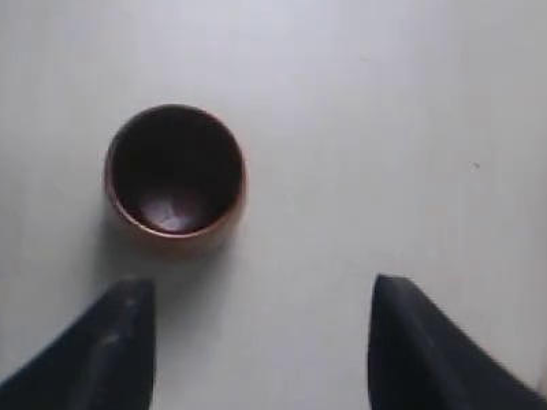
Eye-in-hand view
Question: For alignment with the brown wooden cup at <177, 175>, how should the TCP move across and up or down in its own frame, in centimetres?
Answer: 4.9 left, then 7.9 down

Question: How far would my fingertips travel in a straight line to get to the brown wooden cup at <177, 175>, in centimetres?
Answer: 26.7

